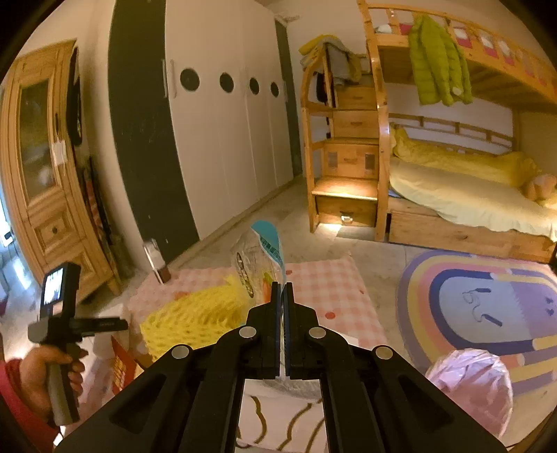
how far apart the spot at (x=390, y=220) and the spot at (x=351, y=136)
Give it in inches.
34.9 in
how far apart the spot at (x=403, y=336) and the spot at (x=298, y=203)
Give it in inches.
58.4 in
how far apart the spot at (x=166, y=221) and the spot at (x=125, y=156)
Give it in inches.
17.2 in
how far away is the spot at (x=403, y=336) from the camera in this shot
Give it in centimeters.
63.3 cm
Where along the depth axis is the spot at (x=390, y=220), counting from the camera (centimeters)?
115.8 cm
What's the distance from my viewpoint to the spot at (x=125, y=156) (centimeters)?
78.1 cm
